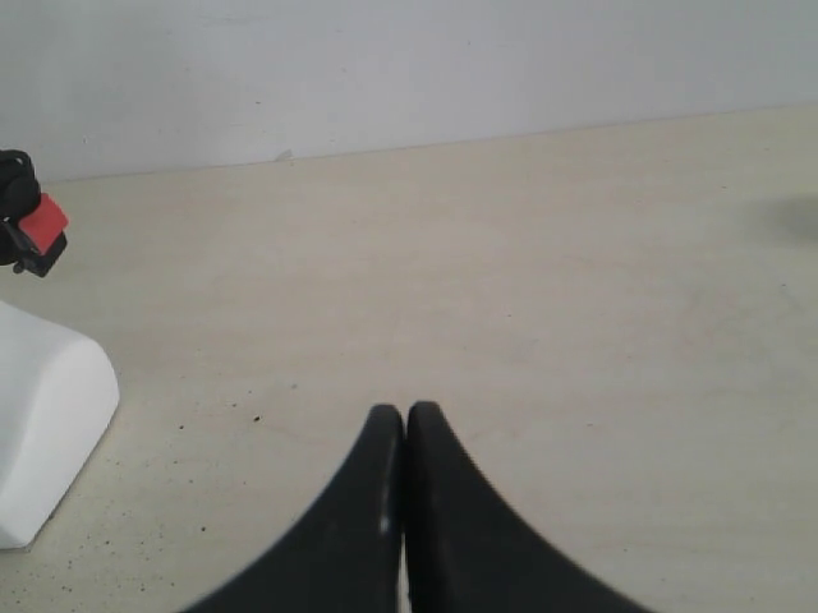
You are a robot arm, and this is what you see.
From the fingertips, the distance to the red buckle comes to 28 centimetres.
